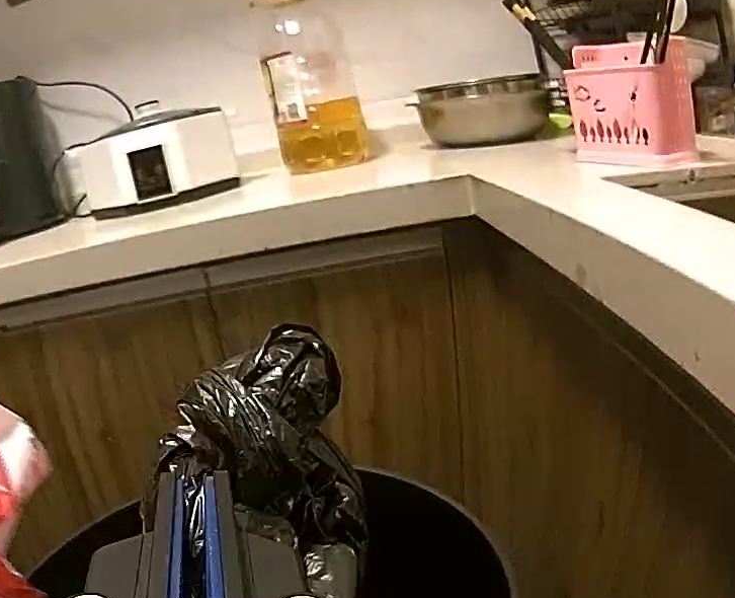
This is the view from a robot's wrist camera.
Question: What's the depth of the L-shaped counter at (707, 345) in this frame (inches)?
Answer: Its depth is about 10.2 in.

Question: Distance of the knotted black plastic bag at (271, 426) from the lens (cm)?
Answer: It's about 13.4 cm away.

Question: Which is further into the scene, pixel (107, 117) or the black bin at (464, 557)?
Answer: Pixel (107, 117) is the farther one.

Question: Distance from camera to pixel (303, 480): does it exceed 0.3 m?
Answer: no

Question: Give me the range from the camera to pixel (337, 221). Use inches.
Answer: About 28.0 in from the camera.

